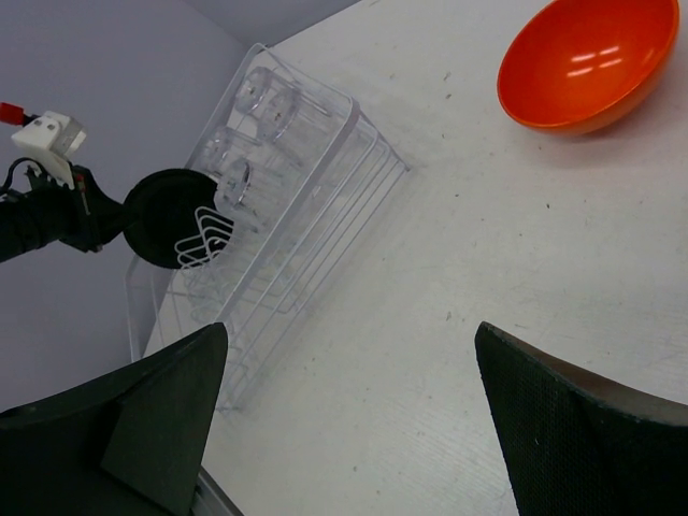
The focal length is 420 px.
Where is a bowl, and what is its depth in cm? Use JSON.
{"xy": [588, 58], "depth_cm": 30.7}
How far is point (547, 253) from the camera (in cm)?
31.1
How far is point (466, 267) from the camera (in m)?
0.357
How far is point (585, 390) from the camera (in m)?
0.084
